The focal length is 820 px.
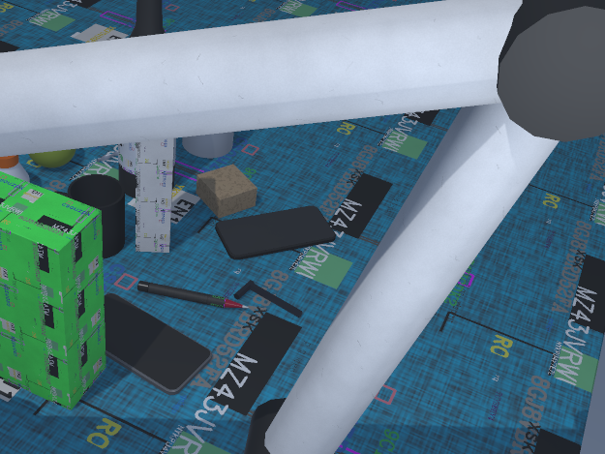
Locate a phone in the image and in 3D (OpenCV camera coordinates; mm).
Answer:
(274, 232), at (-37, 8, 1072)

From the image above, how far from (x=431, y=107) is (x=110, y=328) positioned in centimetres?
58.7

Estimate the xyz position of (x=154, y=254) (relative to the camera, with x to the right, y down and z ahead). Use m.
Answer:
(-0.186, 0.034, 1.021)

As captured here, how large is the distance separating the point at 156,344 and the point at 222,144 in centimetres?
38.4

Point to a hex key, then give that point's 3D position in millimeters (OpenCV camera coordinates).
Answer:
[268,297], at (-41, 85, 982)

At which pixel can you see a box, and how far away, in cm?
(226, 191), 108.5 cm

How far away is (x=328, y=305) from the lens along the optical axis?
99.4 cm

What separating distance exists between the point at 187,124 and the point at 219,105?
0.021 m

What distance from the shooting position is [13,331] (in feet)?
2.573

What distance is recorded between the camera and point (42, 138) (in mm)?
422

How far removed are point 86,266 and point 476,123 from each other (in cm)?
43.5

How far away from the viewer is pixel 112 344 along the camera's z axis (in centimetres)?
89.0

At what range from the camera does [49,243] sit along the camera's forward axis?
2.272 feet

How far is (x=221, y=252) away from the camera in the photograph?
3.415 ft

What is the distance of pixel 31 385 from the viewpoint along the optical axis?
2.717 feet

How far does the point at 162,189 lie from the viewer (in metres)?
0.960

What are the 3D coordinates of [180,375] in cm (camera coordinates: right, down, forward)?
(-13.1, 15.9, 87.1)
